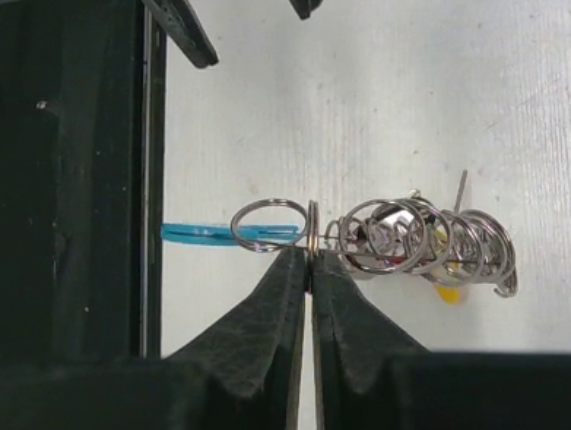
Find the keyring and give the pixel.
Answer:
(418,243)

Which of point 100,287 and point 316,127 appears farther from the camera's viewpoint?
point 100,287

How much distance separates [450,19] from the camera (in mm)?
336

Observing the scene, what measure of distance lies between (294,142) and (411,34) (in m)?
0.099

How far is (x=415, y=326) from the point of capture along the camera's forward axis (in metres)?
0.334

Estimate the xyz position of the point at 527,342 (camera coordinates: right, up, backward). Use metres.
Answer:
(0.134, -0.071, -0.312)

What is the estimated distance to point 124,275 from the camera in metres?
0.408

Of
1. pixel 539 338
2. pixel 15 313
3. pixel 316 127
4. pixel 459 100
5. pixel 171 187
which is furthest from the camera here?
pixel 15 313

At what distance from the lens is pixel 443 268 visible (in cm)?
15.0

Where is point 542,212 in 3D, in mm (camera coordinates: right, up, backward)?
(144, 1, -312)

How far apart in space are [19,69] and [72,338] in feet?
0.686

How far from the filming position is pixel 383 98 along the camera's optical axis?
1.143ft

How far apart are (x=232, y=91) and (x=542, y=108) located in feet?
0.641

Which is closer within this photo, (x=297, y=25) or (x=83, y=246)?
(x=297, y=25)

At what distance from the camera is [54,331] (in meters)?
0.425

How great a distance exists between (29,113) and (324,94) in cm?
23.3

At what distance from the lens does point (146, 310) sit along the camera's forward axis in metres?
0.403

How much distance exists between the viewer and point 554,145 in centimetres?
31.2
